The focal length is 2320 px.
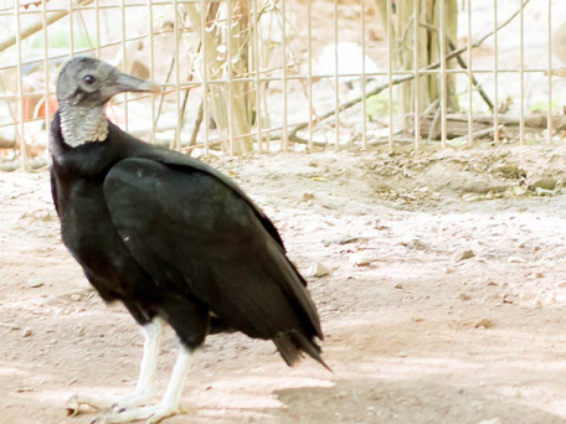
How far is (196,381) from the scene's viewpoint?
8.36 m

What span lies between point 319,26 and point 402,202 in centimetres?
1942

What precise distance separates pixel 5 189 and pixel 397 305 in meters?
4.63

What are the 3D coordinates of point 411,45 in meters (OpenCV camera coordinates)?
(1.00, -1.30, 18.07)

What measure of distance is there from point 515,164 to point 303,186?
5.06 feet

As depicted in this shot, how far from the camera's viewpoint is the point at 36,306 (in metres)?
10.0

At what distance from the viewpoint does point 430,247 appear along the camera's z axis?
37.8 ft

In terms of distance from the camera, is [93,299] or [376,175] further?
[376,175]

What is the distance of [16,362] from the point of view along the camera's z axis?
29.2ft

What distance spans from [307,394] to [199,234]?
0.87 meters

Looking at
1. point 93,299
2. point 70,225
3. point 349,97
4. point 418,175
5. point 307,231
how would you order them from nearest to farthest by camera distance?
point 70,225, point 93,299, point 307,231, point 418,175, point 349,97

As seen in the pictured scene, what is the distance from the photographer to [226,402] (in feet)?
25.8

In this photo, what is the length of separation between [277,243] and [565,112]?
35.2 feet

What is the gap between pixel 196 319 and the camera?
752 centimetres

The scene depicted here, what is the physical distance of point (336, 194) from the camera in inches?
534

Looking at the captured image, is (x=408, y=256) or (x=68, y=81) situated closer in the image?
(x=68, y=81)

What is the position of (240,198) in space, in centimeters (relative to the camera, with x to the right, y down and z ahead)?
(-14, -4, 765)

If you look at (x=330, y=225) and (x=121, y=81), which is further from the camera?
(x=330, y=225)

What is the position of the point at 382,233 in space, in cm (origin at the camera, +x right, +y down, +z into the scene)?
(51, 11, 1193)

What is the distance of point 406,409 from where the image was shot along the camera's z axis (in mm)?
7532

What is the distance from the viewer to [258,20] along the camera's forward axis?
15.6 m

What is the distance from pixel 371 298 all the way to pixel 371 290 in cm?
17

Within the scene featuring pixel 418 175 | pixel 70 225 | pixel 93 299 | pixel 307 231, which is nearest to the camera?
pixel 70 225
